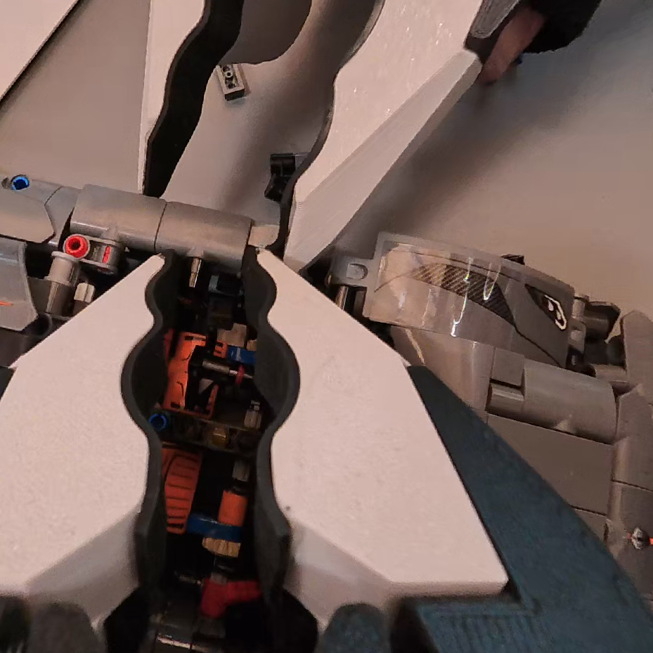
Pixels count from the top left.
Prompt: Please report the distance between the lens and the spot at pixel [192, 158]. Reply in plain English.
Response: Measured from the camera, the spot at pixel [192, 158] is 205 mm away.

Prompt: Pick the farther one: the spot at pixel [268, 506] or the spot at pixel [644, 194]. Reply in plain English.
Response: Between the spot at pixel [268, 506] and the spot at pixel [644, 194], the more distant from the lens is the spot at pixel [644, 194].

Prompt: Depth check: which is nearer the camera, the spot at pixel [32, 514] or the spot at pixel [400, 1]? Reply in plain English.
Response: Between the spot at pixel [32, 514] and the spot at pixel [400, 1], the lens is nearest to the spot at pixel [32, 514].

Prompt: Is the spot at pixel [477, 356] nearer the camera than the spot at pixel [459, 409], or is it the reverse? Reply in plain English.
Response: Between the spot at pixel [459, 409] and the spot at pixel [477, 356], the nearer to the camera turns out to be the spot at pixel [459, 409].

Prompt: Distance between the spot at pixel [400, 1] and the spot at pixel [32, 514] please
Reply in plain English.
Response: A string stretched from the spot at pixel [400, 1] to the spot at pixel [32, 514] would measure 113 mm.

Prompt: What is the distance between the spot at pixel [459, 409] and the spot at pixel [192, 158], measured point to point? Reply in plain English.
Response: Straight-line distance, the spot at pixel [459, 409] to the spot at pixel [192, 158]: 153 mm.

